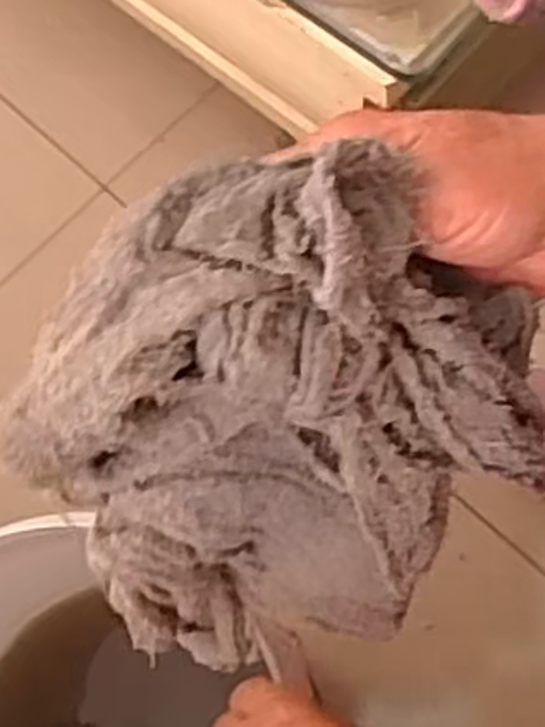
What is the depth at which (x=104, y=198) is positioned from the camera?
937 mm

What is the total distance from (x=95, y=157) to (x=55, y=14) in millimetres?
161

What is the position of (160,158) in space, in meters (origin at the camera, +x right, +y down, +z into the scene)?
(-0.096, -0.179, 0.933)

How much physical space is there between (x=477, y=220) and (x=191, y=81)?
0.684 m

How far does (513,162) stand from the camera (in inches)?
12.01

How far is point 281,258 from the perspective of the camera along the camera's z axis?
0.919 feet

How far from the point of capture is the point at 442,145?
1.008 ft

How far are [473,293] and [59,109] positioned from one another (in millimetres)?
711

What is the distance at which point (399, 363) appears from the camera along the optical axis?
30.8 centimetres

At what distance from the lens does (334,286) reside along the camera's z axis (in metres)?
0.273

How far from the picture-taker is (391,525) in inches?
12.97

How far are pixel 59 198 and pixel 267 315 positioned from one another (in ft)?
2.300

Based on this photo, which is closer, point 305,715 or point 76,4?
point 305,715

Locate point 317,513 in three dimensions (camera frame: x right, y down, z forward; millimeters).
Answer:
(14, 45, 327)

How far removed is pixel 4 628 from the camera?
0.730 metres

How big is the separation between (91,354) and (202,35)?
1.941 ft

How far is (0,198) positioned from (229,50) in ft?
0.871

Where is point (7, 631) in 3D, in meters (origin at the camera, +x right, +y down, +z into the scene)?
(-0.174, 0.178, 0.730)

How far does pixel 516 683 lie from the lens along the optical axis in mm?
769
